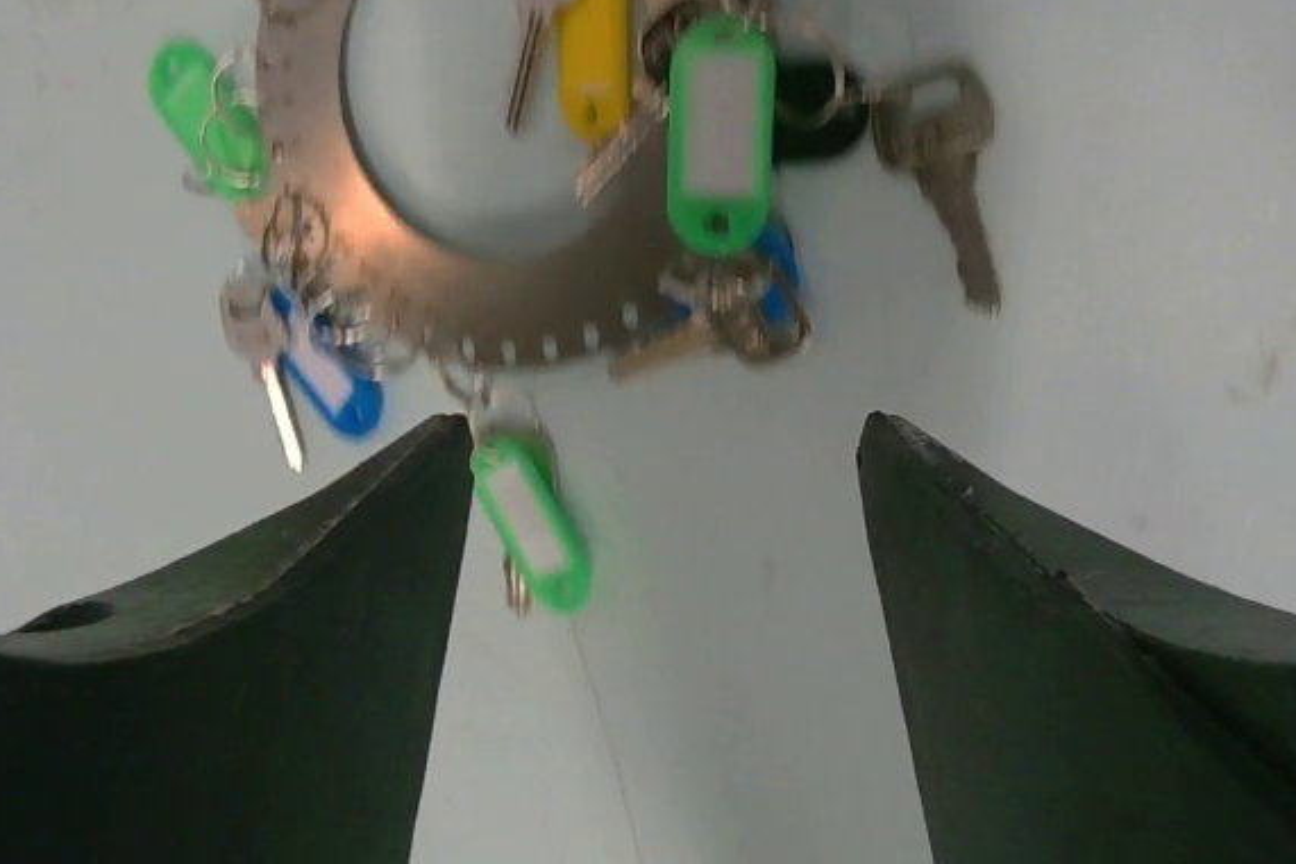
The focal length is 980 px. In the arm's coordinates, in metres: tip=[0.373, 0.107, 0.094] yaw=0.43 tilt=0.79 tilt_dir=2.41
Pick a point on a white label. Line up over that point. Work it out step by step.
White label: pixel (722, 103)
Going straight down, the gripper lands at: (796, 343)
Offset right in the picture ≈ -0.013 m
Offset up in the picture ≈ 0.053 m
Picture right, in the arm's axes = (cos(yaw), sin(yaw)) = (cos(0.43), sin(0.43)) = (0.909, 0.417)
Picture up, in the arm's axes = (-sin(yaw), cos(yaw)) = (-0.417, 0.909)
Move = offset right × picture right + offset up × picture up = -0.013 × (0.909, 0.417) + 0.053 × (-0.417, 0.909) = (-0.034, 0.043) m
New position = tip + move = (0.373, 0.107) + (-0.034, 0.043) = (0.339, 0.150) m
Length of the move = √((-0.034)² + 0.043²) = 0.055 m
Lined up before the move (within 0.02 m)? 0.055 ≥ 0.02, so no
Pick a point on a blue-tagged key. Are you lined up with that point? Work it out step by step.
Blue-tagged key: pixel (350, 397)
Going straight down, the gripper lands at: (796, 343)
Offset right in the picture ≈ -0.125 m
Offset up in the picture ≈ -0.024 m
Picture right, in the arm's axes = (cos(yaw), sin(yaw)) = (cos(0.43), sin(0.43)) = (0.909, 0.417)
Picture up, in the arm's axes = (-sin(yaw), cos(yaw)) = (-0.417, 0.909)
Move = offset right × picture right + offset up × picture up = -0.125 × (0.909, 0.417) + (-0.024) × (-0.417, 0.909) = (-0.104, -0.074) m
New position = tip + move = (0.373, 0.107) + (-0.104, -0.074) = (0.269, 0.033) m
Length of the move = √((-0.104)² + (-0.074)²) = 0.128 m
Lined up (within 0.02 m)? 0.128 ≥ 0.02, so no
